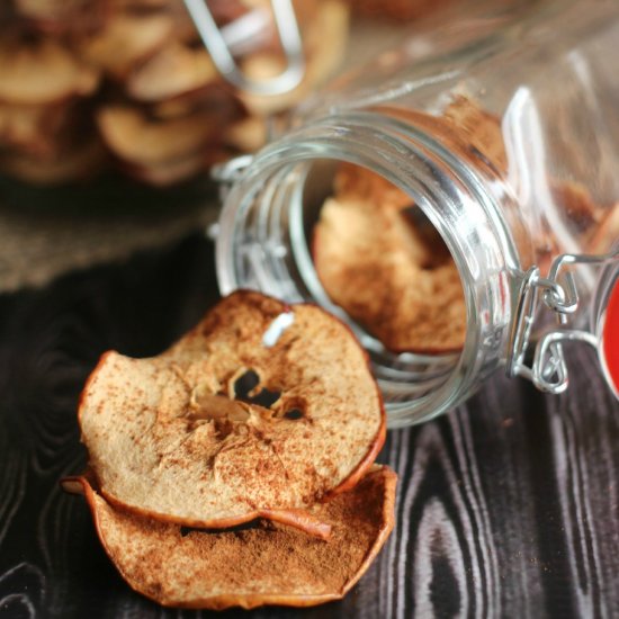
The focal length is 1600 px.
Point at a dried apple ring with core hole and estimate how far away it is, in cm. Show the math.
Position in the image: (223, 420)
Edge pixels: (88, 449), (376, 386)
Apparent span = sqrt((376 - 88)^2 + (449 - 386)^2) = 295 px
Physical span: about 6.2 cm
Distance from the camera = focal length * physical span / apparent span = 1600 * 6.2 / 295 = 33.6 cm
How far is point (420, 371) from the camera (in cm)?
39.3
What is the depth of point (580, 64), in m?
0.40
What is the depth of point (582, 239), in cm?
36.5
